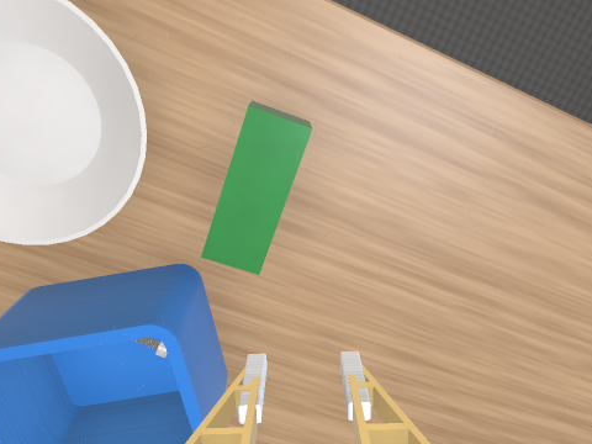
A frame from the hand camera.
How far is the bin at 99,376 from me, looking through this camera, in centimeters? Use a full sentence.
The bin at 99,376 appears at a camera distance of 34.3 cm.

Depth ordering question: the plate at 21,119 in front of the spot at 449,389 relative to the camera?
Yes.

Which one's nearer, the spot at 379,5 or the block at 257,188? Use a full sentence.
For the spot at 379,5 versus the block at 257,188, closer to the camera is the block at 257,188.

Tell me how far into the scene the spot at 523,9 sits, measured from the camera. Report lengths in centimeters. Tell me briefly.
The depth of the spot at 523,9 is 108.2 cm.

